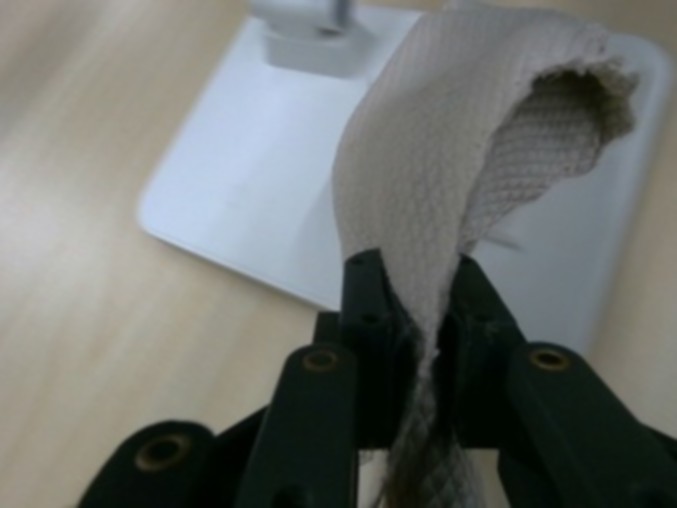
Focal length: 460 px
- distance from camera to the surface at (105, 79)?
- That's 257 millimetres.
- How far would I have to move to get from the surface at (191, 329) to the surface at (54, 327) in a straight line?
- Best guess: 66 millimetres.
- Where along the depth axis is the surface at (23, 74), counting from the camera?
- Roughly 283 millimetres from the viewpoint.
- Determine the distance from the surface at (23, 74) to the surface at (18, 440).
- Straight line: 214 millimetres.
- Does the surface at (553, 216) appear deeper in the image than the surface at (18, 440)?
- No.
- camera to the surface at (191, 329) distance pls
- Depth: 176 millimetres.
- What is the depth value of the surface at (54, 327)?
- Maybe 197 millimetres.
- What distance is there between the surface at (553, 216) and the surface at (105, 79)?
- Close to 242 millimetres.
